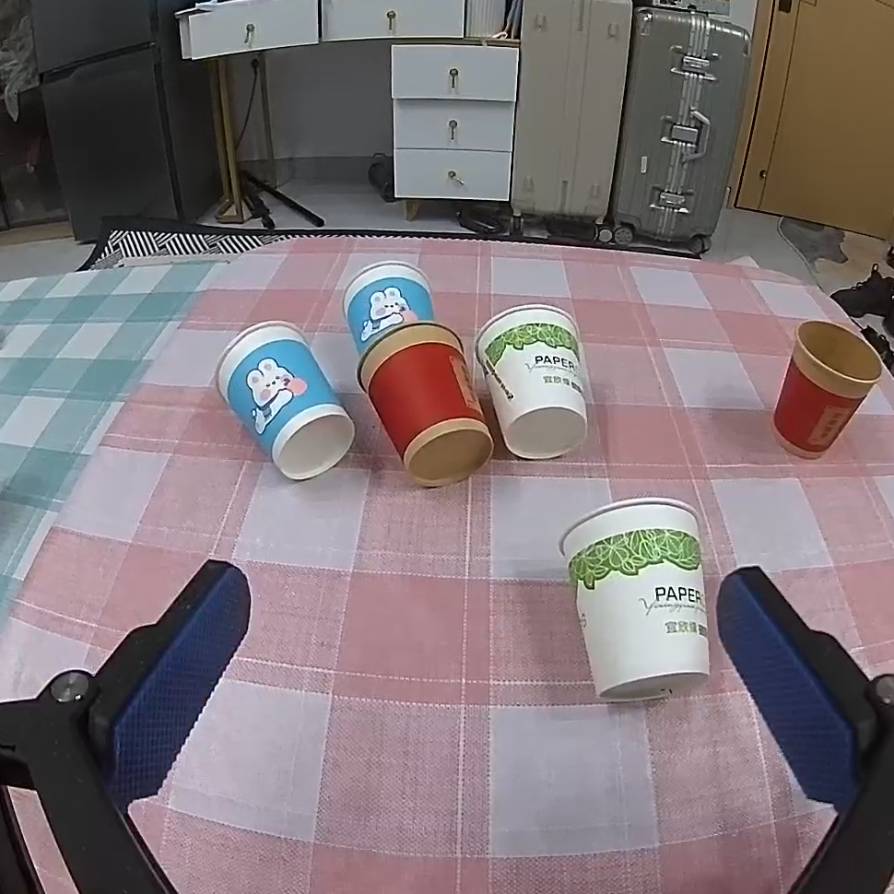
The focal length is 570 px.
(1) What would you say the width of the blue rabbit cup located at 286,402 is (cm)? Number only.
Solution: 6.0
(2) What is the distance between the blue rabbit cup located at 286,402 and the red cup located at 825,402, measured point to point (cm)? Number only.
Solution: 35.7
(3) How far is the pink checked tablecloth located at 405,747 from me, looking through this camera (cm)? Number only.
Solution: 23.0
